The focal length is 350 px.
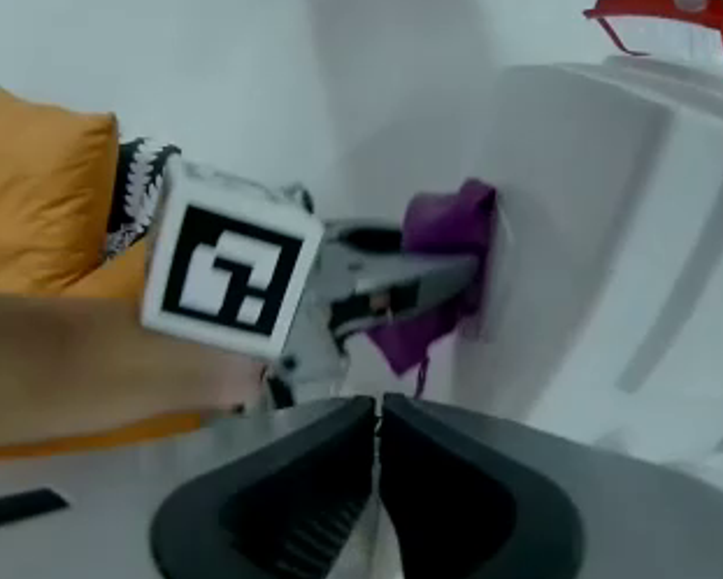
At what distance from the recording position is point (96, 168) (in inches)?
15.87

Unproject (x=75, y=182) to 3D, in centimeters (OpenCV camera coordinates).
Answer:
(-39.1, -12.8, 39.2)

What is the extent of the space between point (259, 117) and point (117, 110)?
0.32 metres

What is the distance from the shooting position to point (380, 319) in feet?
0.71

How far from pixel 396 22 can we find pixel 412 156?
17.5 cm

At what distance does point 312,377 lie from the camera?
186 mm

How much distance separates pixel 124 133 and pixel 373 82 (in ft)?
1.62

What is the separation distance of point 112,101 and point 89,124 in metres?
0.22

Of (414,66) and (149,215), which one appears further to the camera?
(149,215)

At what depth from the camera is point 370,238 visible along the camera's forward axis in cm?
24.8

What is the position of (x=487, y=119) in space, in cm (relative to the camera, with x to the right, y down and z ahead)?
(15.6, -20.8, 38.3)

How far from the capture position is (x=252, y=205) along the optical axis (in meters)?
0.13

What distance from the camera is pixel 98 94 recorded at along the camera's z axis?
524 millimetres

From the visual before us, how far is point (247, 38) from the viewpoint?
40.5 cm

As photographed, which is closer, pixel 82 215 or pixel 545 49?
pixel 545 49

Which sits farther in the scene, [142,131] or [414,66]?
[142,131]

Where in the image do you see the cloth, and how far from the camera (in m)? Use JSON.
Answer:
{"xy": [447, 229], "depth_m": 0.224}

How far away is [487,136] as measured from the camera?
1.291 feet

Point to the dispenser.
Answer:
[691, 263]
